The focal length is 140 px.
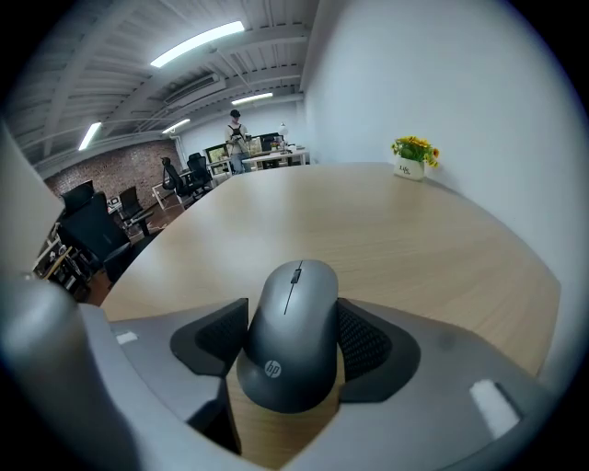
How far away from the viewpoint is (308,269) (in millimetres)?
100

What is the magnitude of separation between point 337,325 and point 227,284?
140mm

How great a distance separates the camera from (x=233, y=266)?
0.189 meters

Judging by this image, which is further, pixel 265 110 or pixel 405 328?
pixel 265 110

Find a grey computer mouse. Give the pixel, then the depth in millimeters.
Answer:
[289, 332], 71 millimeters

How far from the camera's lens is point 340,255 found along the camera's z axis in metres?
0.183

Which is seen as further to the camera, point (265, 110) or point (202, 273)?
point (265, 110)

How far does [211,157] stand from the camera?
16.399 feet

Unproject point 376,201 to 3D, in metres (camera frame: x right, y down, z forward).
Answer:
(0.198, -0.075, 0.301)

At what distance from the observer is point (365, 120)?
2.901 ft

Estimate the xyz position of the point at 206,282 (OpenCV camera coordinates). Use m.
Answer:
(-0.122, 0.069, 0.168)

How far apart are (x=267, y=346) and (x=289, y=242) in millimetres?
160

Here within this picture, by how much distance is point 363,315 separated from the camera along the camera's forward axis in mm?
64

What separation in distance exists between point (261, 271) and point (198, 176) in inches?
151.12

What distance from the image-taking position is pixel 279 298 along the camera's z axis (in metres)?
0.087

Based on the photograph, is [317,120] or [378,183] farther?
[317,120]

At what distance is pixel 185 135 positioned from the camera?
13.811 ft

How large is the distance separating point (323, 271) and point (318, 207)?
0.225 meters
